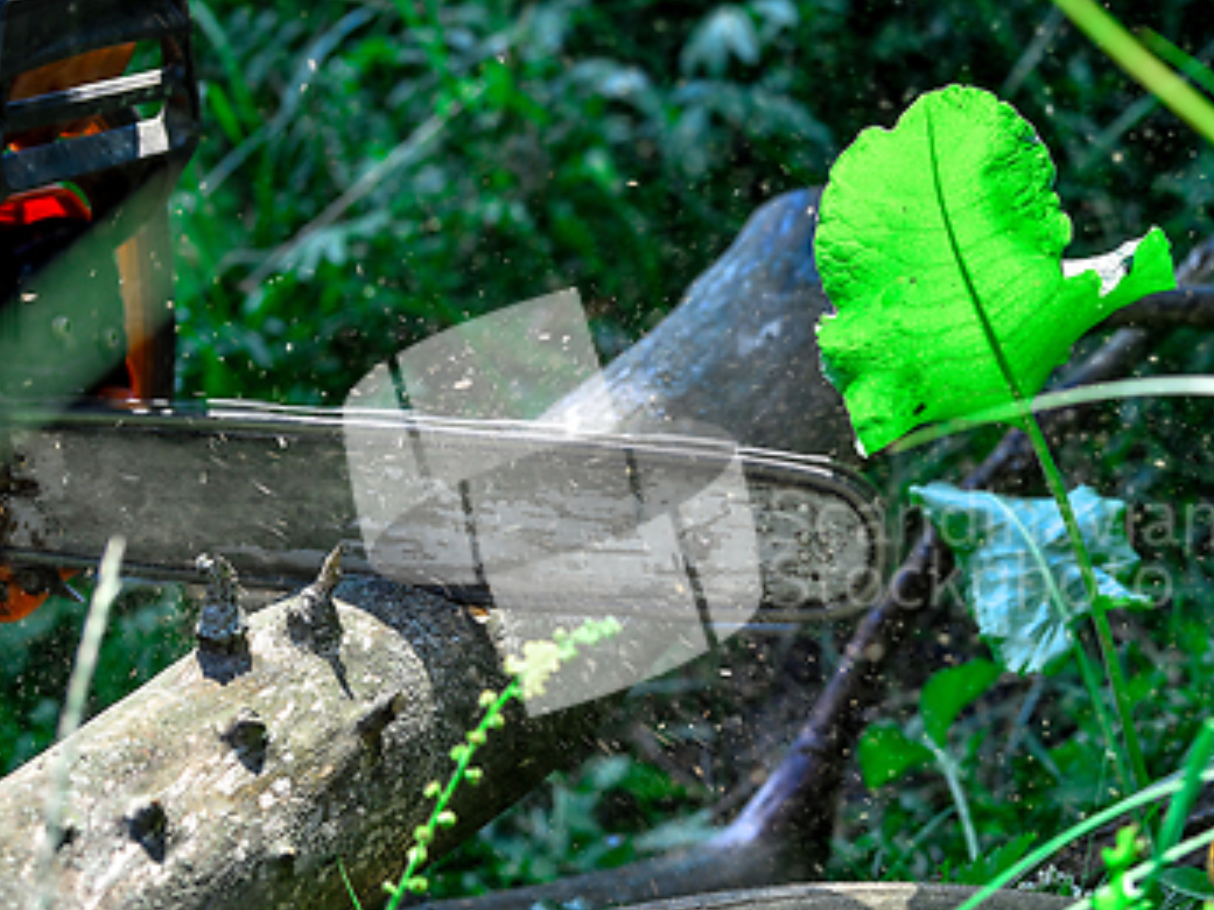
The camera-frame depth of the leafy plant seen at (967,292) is 70.8 centimeters.
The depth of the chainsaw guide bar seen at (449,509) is 80.7 centimeters.
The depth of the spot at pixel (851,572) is 81.7 centimeters.
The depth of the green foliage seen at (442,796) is 60.1 centimeters.
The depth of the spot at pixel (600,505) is 79.9 centimeters.
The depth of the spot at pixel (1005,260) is 70.3 centimeters.
